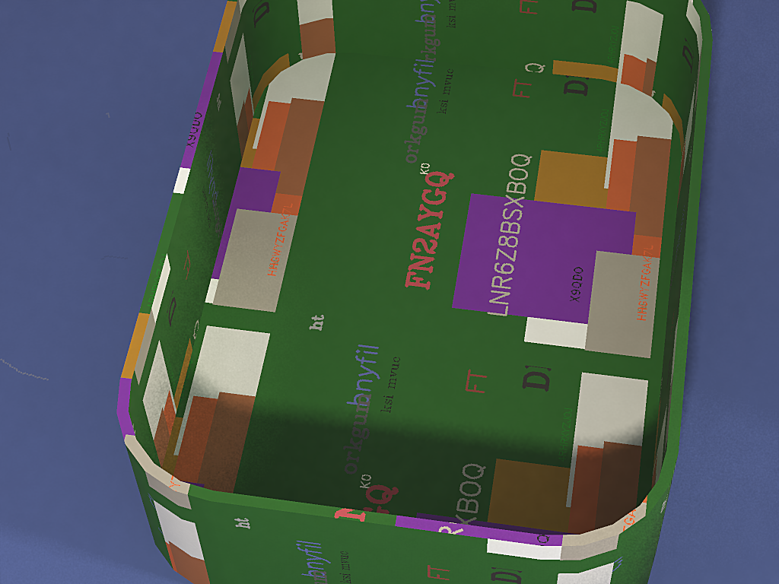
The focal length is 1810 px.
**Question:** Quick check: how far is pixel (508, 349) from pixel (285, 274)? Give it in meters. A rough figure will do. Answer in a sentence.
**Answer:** The 3D distance between pixel (508, 349) and pixel (285, 274) comes to 0.07 meters.

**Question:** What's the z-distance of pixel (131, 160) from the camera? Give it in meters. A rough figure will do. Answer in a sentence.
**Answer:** The camera depth at pixel (131, 160) is 0.54 meters.

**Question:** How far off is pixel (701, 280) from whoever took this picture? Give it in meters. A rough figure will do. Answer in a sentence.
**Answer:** Along the camera's viewing axis, pixel (701, 280) is 0.51 meters out.

